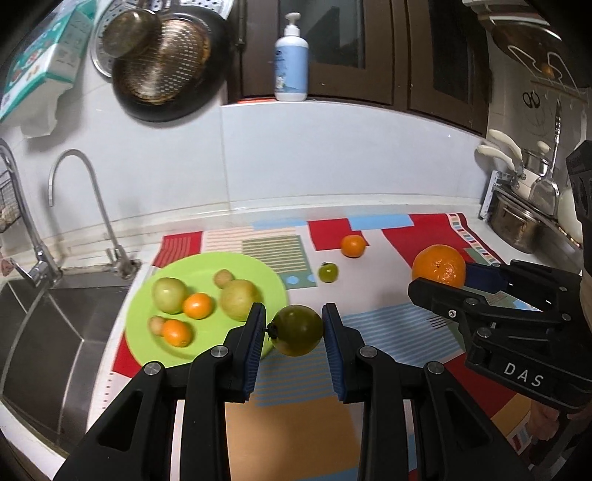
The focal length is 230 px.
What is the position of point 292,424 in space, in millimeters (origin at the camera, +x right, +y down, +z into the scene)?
(-1, 160, 165)

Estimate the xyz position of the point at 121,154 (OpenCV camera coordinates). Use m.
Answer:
(-0.333, -0.189, 0.317)

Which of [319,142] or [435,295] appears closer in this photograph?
[435,295]

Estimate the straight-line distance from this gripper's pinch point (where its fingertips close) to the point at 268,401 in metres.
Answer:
0.126

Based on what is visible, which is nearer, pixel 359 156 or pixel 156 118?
pixel 156 118

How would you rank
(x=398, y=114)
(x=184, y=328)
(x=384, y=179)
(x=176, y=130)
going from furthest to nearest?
(x=384, y=179), (x=398, y=114), (x=176, y=130), (x=184, y=328)

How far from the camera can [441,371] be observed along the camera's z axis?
0.060 metres

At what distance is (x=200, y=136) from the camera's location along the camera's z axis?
1.119 feet

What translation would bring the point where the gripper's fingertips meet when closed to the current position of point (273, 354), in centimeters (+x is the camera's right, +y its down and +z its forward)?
(-2.2, 7.9, 10.1)

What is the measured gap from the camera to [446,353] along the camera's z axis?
214mm

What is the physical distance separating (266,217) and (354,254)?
18.6 centimetres

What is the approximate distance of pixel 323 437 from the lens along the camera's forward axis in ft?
0.506

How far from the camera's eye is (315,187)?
17.29 inches

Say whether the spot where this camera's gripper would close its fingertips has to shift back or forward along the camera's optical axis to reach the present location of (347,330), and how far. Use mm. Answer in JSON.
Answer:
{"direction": "back", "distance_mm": 36}

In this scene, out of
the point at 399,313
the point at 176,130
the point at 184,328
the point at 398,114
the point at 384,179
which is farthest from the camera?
the point at 384,179

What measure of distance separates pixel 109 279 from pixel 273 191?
1.259ft

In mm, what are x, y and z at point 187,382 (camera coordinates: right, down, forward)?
(-37, 46, 64)

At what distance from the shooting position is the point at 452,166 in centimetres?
45.0

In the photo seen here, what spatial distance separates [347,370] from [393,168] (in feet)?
1.545

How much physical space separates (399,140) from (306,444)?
522mm

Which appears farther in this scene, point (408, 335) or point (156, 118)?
point (156, 118)

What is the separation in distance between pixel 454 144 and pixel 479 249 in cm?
26.4

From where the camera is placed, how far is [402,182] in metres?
0.462

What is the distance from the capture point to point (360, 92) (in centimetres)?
39.2

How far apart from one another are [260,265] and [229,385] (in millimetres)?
266

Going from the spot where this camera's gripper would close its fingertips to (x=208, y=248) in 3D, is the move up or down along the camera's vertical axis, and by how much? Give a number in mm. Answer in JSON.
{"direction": "up", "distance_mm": 40}

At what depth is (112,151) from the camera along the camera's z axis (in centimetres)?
30.7
